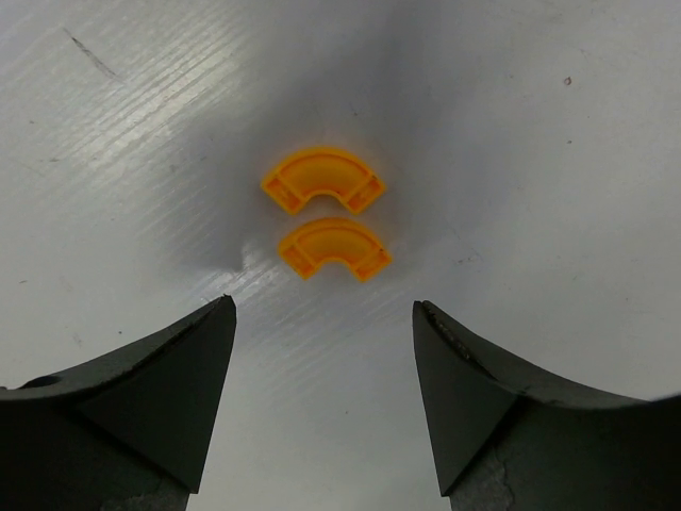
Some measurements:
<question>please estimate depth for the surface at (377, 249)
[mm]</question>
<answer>162</answer>
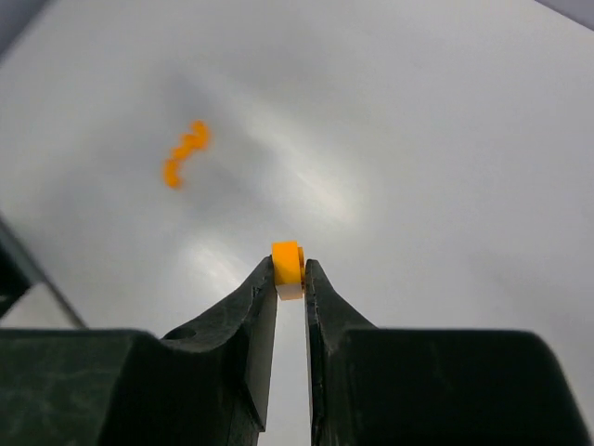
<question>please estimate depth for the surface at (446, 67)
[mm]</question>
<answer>450</answer>
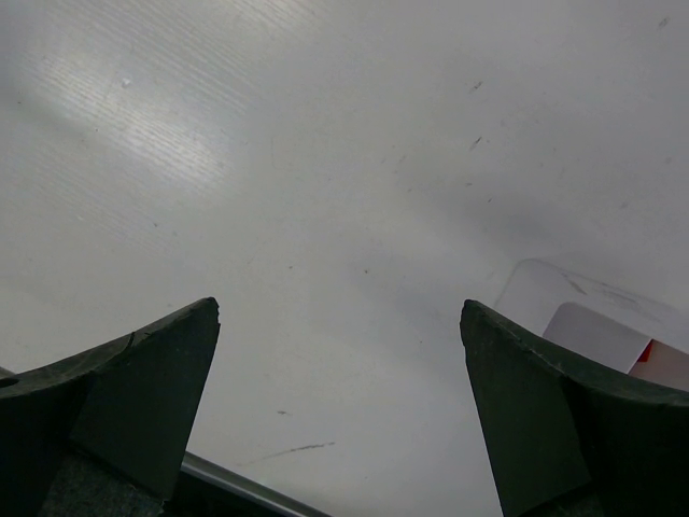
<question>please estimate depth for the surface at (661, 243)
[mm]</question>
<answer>315</answer>
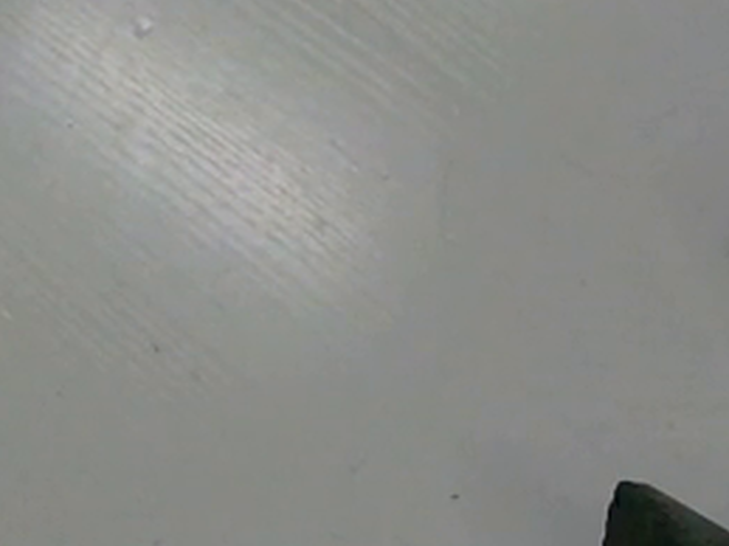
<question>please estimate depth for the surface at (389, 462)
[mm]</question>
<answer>334</answer>
